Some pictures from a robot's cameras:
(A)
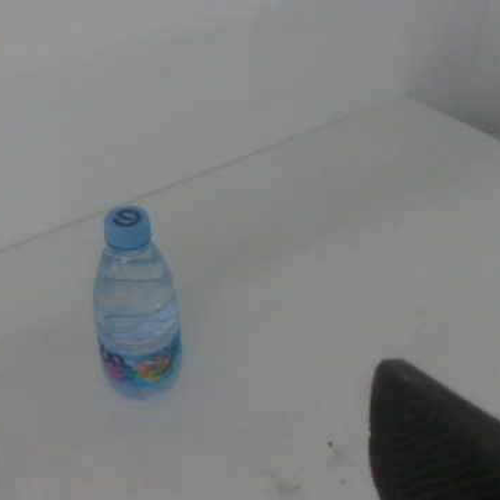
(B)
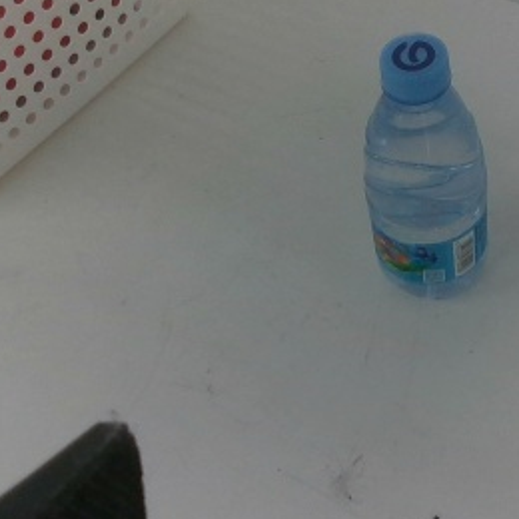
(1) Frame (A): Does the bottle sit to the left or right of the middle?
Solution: left
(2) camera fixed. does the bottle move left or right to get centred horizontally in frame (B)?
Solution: left
